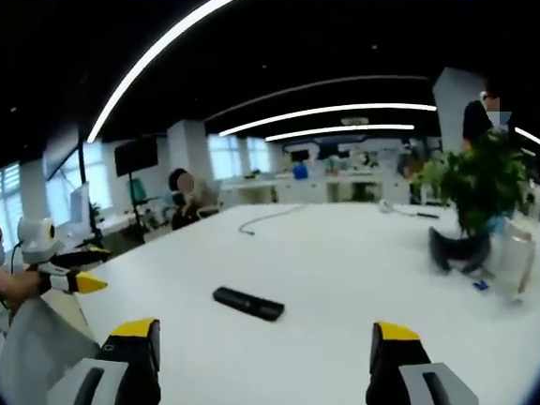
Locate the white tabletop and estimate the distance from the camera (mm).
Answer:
(337, 267), 423 mm

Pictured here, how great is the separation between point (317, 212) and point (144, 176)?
3805mm

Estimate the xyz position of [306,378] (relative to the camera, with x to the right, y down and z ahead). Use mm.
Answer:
(47, 208, 165)

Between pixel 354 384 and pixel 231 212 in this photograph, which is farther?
pixel 231 212

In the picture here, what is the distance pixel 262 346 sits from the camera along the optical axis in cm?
22.8

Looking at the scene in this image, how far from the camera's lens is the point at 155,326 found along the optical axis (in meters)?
0.08

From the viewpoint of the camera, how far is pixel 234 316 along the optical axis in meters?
0.30

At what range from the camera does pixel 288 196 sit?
2.94 metres

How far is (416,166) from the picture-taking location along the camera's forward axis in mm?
2185

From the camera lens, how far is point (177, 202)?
2.68 metres

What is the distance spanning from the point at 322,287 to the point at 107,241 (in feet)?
8.11

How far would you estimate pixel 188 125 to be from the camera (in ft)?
12.23

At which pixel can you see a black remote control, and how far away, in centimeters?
(248, 304), 31.4 centimeters

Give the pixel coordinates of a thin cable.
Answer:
(267, 217)

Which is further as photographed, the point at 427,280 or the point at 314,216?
the point at 314,216

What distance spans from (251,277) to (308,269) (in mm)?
135

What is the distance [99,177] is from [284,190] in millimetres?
3391

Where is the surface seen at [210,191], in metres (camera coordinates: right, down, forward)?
(-0.769, -0.150, 2.492)

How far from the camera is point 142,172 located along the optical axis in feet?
11.27

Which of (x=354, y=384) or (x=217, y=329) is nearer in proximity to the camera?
(x=354, y=384)

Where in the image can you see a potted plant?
[473, 197]
